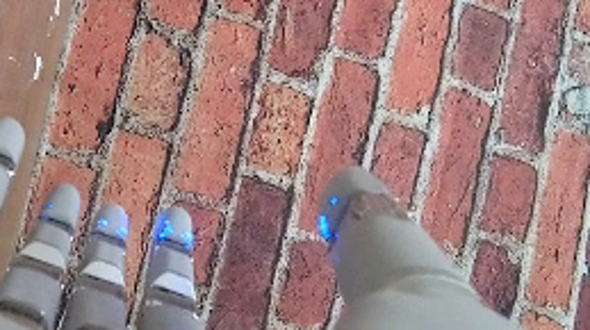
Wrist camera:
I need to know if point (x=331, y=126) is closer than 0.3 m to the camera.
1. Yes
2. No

2.

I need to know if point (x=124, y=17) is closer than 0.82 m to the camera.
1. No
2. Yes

2.

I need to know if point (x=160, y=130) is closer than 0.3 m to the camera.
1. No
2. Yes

1.

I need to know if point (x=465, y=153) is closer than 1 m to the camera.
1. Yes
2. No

1.

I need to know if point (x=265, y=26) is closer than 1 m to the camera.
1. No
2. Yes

2.

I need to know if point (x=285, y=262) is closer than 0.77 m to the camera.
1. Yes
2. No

1.

